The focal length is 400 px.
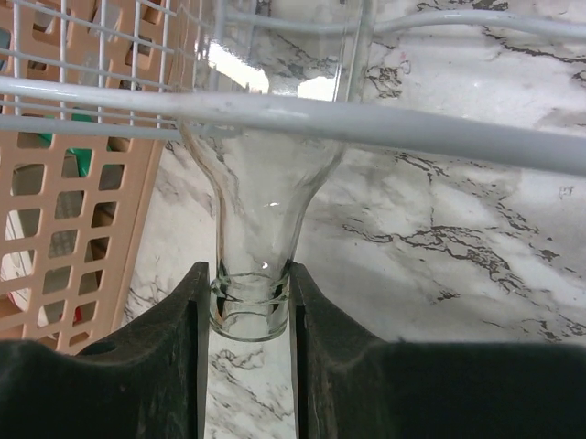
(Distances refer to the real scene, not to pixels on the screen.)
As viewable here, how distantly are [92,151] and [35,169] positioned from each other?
2.6 cm

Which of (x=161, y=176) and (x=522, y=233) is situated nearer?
(x=522, y=233)

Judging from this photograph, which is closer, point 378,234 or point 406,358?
point 406,358

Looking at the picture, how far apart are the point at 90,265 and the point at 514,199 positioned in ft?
0.646

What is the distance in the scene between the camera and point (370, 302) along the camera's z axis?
168 mm

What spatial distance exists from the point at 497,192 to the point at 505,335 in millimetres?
52

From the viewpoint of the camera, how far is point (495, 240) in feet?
0.476

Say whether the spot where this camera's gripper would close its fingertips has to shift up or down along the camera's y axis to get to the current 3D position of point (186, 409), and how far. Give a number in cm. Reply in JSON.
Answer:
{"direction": "down", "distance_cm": 2.0}

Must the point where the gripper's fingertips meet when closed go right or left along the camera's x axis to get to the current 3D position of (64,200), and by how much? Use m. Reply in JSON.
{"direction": "left", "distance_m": 0.091}

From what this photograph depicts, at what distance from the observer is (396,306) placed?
164 mm

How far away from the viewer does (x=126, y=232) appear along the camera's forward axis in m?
0.216

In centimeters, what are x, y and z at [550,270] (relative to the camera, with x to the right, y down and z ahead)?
(8.7, 1.7, 13.9)

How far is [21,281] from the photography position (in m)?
0.172

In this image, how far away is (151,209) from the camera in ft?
0.721

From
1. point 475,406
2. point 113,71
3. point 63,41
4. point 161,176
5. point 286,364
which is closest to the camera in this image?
point 475,406

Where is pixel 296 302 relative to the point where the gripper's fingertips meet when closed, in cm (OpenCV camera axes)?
(1.5, 0.2, -4.1)

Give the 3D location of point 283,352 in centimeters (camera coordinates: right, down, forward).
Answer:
(-0.5, 6.4, 19.1)

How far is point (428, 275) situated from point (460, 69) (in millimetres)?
76

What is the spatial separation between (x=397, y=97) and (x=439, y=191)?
0.128ft

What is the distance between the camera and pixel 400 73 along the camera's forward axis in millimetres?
153

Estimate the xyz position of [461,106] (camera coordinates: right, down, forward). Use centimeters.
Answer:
(6.0, -4.0, 14.5)

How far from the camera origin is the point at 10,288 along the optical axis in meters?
0.169

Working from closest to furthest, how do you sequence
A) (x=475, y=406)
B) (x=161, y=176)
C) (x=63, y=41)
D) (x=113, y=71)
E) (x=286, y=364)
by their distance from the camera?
1. (x=475, y=406)
2. (x=63, y=41)
3. (x=113, y=71)
4. (x=286, y=364)
5. (x=161, y=176)

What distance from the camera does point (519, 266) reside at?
0.143m

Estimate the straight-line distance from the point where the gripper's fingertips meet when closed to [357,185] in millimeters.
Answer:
56

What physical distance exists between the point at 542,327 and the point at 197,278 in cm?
11.9
